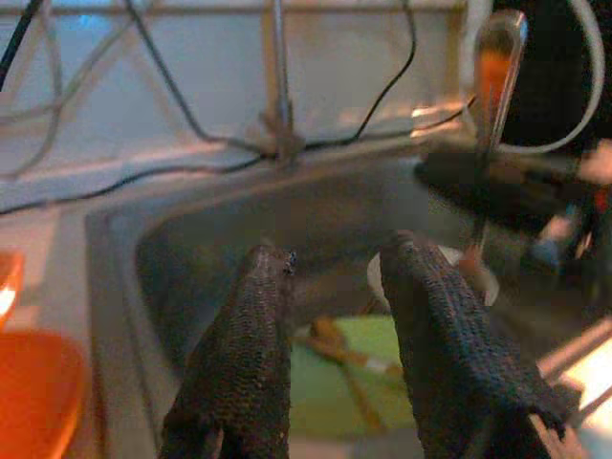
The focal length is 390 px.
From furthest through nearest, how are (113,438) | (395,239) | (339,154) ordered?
(339,154) → (113,438) → (395,239)

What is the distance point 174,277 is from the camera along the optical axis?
421mm

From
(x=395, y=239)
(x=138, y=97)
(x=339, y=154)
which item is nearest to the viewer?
(x=395, y=239)

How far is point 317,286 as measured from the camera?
0.549 m

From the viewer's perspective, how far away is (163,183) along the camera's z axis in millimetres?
494

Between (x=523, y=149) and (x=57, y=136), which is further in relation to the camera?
(x=523, y=149)

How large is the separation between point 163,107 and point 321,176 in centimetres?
21.8

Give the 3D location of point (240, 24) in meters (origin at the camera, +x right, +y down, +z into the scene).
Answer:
(-0.083, -0.265, 0.484)

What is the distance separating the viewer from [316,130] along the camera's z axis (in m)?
0.606

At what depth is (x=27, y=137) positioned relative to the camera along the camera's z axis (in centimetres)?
42.2

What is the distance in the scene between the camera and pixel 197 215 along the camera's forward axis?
0.445 m

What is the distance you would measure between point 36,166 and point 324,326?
37.9cm

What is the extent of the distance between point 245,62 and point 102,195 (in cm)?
24.6

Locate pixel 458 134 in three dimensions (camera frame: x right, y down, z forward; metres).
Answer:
(0.263, -0.174, 0.667)

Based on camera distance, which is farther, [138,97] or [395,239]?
[138,97]

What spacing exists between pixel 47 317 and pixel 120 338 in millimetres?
69

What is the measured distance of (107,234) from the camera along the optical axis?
0.377 metres

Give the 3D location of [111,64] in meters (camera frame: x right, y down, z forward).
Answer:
(-0.219, -0.191, 0.431)

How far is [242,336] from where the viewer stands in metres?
0.064

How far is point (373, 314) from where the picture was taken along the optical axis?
497 millimetres

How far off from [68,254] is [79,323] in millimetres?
116

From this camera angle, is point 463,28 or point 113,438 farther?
point 463,28

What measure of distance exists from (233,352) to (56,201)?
1.560 ft
